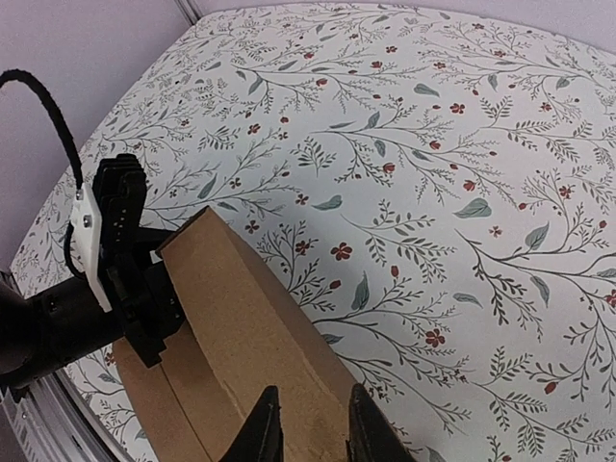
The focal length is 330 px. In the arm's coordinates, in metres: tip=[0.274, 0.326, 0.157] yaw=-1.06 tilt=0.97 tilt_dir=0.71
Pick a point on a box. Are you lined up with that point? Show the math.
Box: pixel (246, 339)
Going straight down, the gripper lands at: (347, 396)
Gap right in the picture ≈ -0.052 m
Gap up in the picture ≈ 0.032 m
Picture right, in the arm's axes = (cos(yaw), sin(yaw)) = (cos(-1.06), sin(-1.06)) = (0.489, -0.872)
Picture up, in the arm's axes = (-sin(yaw), cos(yaw)) = (0.872, 0.489)
Move = gap right × picture right + gap up × picture up = -0.052 × (0.489, -0.872) + 0.032 × (0.872, 0.489) = (0.002, 0.061) m
Target = tip + move = (0.274, 0.326) + (0.002, 0.061) = (0.276, 0.387) m
Distance to move = √(0.002² + 0.061²) = 0.061 m
Lined up (within 0.02 m)? 0.061 ≥ 0.02, so no
